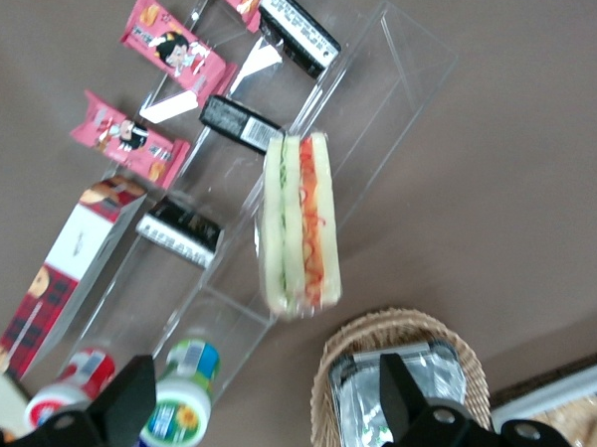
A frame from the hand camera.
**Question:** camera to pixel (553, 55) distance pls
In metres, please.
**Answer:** 0.456 m.

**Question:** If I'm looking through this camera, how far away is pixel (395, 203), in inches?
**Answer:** 19.5 in or so.

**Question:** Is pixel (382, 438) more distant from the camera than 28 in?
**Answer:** No

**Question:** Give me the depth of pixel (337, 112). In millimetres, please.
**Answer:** Approximately 466 mm.

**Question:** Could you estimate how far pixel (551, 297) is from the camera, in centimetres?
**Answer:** About 53.1 cm from the camera.

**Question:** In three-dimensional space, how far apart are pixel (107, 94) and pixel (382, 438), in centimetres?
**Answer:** It comes to 56.6 cm.

